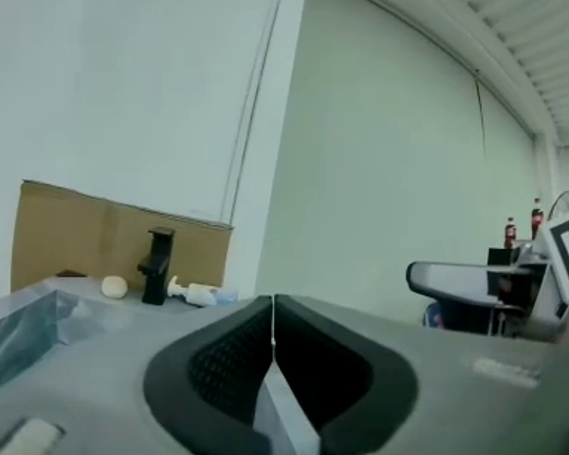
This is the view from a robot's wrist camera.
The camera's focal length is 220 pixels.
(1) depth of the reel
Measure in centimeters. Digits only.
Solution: no reel in this image
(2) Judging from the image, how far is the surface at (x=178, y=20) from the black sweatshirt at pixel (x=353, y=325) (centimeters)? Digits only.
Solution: not visible
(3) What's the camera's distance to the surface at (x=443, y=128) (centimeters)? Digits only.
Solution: 115.6
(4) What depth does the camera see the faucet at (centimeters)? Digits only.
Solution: 36.7
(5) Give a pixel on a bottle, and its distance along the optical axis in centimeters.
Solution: (x=196, y=294), 48.5 centimeters
